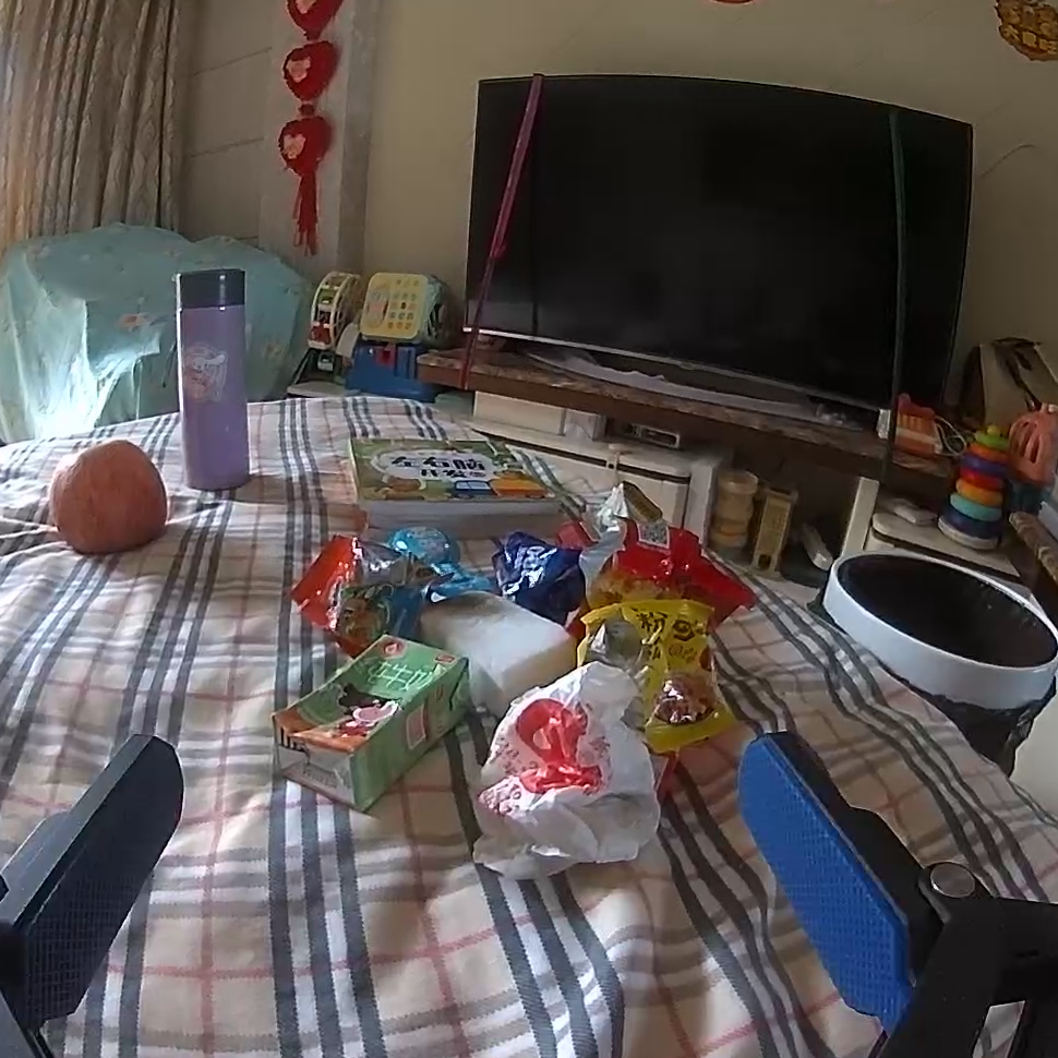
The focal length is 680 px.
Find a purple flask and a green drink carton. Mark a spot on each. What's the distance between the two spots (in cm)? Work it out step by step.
Purple flask: at (212, 377), depth ≈ 53.2 cm
Green drink carton: at (373, 722), depth ≈ 28.7 cm
Difference across the image ≈ 27.8 cm
Depth difference = 53.2 − 28.7 = 24.5 cm
Total distance = √(difference across the image² + depth difference²) = √(27.8² + 24.5²) = 37.1 cm
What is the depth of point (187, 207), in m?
2.194
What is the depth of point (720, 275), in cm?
136.5
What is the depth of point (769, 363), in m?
1.385
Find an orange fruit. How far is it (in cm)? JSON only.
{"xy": [108, 497], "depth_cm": 43.1}
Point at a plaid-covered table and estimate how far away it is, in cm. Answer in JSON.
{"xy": [346, 978], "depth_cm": 19.9}
